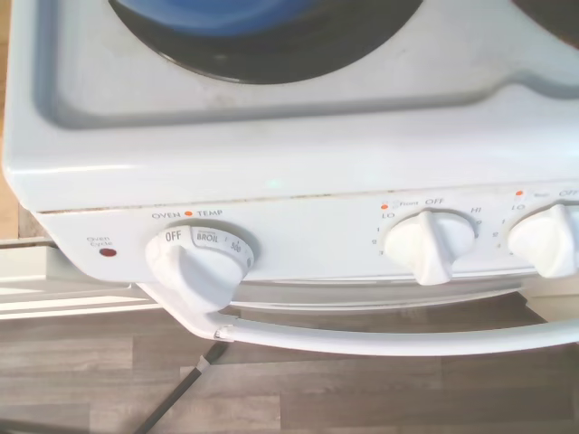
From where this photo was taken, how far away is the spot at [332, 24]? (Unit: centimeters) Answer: 26.7 centimetres.
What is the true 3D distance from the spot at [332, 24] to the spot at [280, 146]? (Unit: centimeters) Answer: 6.6 centimetres.
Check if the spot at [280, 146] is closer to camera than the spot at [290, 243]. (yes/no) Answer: Yes.
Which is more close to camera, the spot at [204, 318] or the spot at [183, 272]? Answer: The spot at [183, 272].
